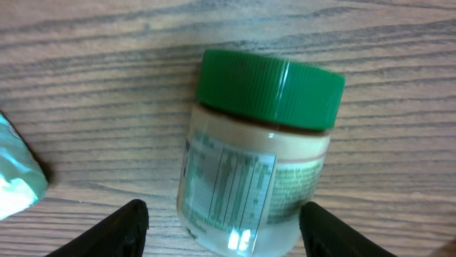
the jar observed depth: 0.084 m
required lateral move for the teal wipes pack: left
finger alignment to the green lid: 0.019 m right and 0.048 m up
left-right and up-down from the gripper's centerline to the jar: 0.015 m right and 0.043 m up
fingers to the green lid forward along the gripper's pointing direction: 0.009 m
